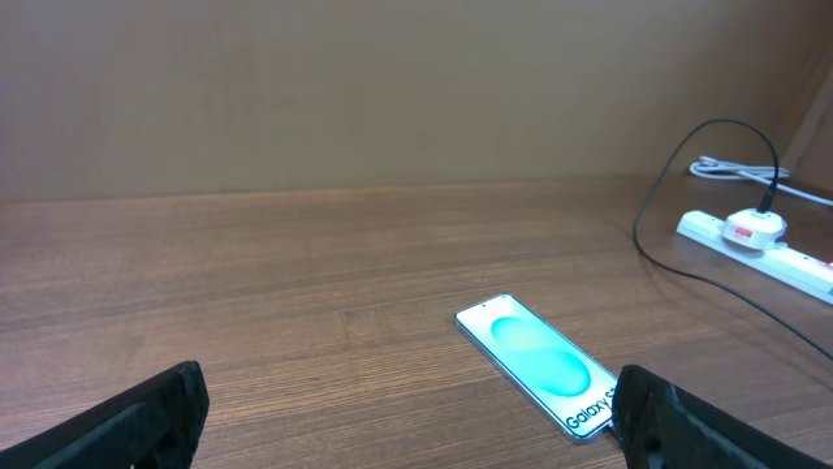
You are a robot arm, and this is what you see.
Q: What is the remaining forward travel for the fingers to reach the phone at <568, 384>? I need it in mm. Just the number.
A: 166
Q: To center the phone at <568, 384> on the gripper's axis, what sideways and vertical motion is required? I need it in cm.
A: right by 11.4, down by 17.0
